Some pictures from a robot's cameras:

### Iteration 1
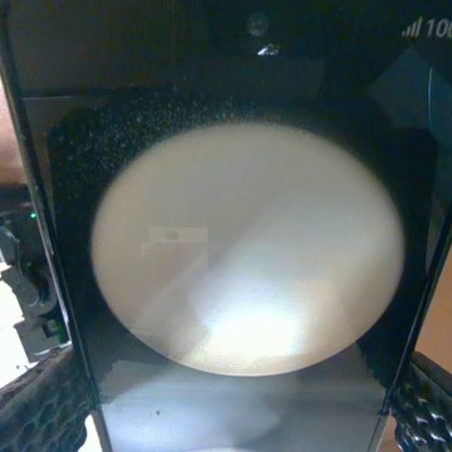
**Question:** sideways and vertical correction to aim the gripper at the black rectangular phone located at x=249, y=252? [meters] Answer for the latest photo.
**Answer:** That's 0.001m to the right and 0.036m up.


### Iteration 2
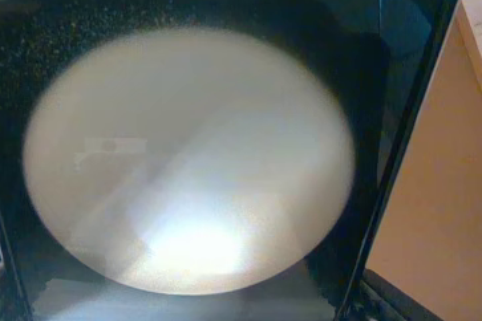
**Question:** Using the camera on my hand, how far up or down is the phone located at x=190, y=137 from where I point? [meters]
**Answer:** Moving 0.042m up aligns it.

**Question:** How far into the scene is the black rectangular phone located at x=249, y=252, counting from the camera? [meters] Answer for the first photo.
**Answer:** Approximately 0.072m.

